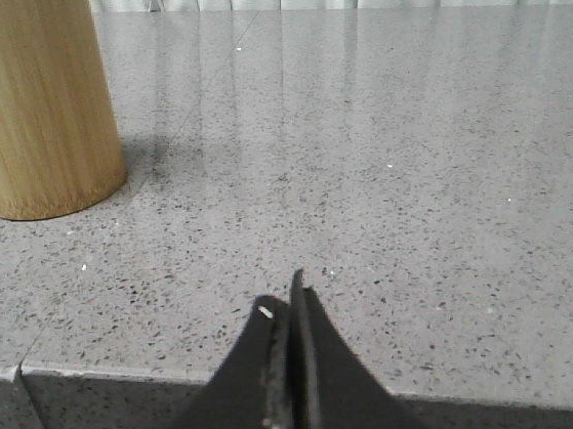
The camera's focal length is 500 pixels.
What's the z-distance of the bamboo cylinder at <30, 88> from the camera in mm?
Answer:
About 235 mm from the camera.
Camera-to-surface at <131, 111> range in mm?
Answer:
Close to 402 mm.
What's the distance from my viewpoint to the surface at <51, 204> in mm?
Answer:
The camera is 268 mm from the surface at <51, 204>.
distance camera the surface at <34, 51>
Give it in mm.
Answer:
Maybe 229 mm.
